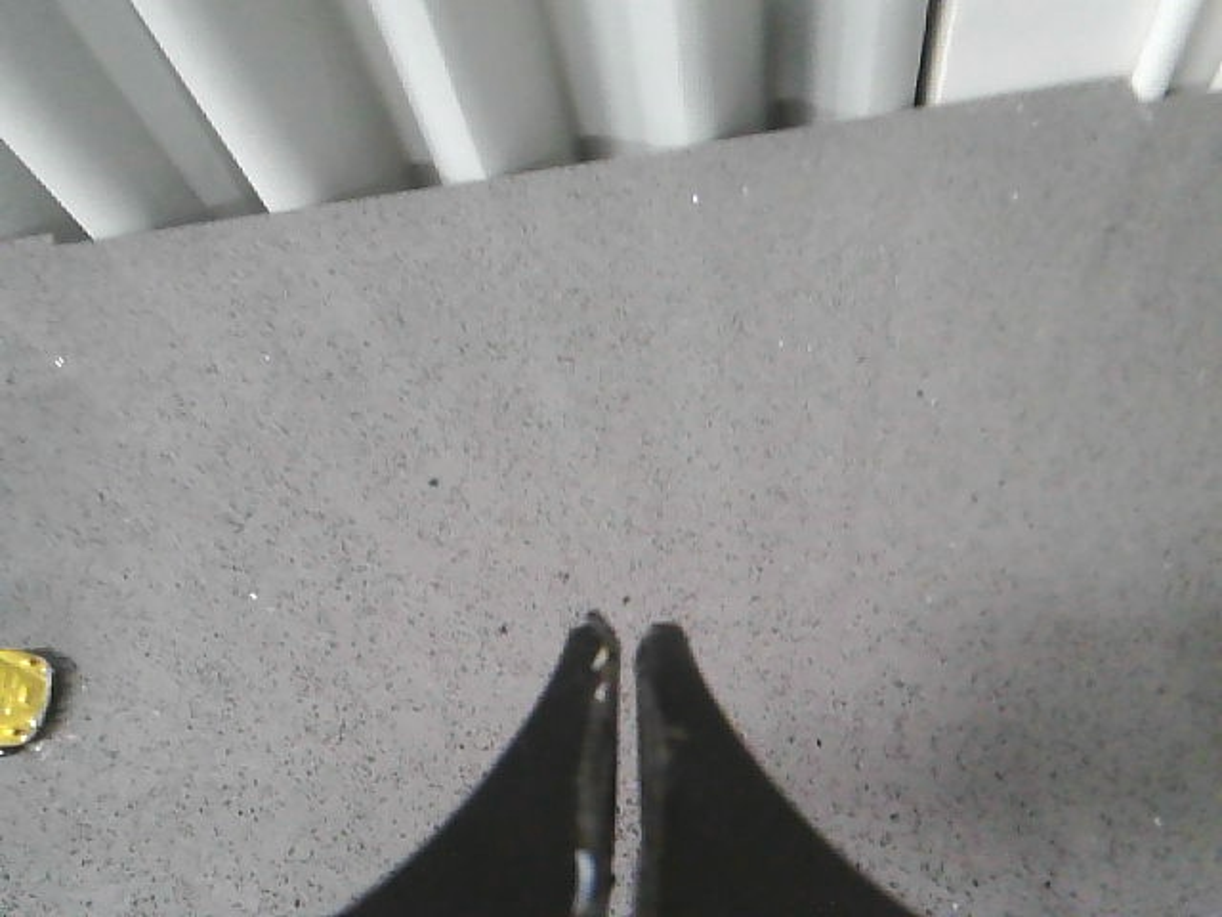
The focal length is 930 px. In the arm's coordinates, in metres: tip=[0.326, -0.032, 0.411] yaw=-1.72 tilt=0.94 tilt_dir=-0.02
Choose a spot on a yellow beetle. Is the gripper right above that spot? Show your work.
Yellow beetle: pixel (23, 696)
Where the gripper would land: below the image
Gap right in the image ≈ -0.333 m
Gap up in the image ≈ 0.110 m
Image right, in the arm's axes = (cos(yaw), sin(yaw)) = (cos(-1.72), sin(-1.72)) = (-0.149, -0.989)
Image up, in the arm's axes = (-sin(yaw), cos(yaw)) = (0.989, -0.149)
Move = gap right × image right + gap up × image up = -0.333 × (-0.149, -0.989) + 0.110 × (0.989, -0.149) = (0.158, 0.313) m
Target = tip + move = (0.326, -0.032) + (0.158, 0.313) = (0.484, 0.281) m
Distance to move = √(0.158² + 0.313²) = 0.351 m
Lined up (within 0.02 m)? 0.351 ≥ 0.02, so no
